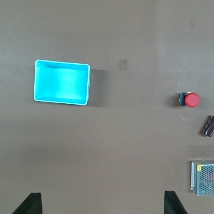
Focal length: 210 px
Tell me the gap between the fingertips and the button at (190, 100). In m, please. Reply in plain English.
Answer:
The gap from the gripper tips to the button at (190, 100) is around 0.442 meters.
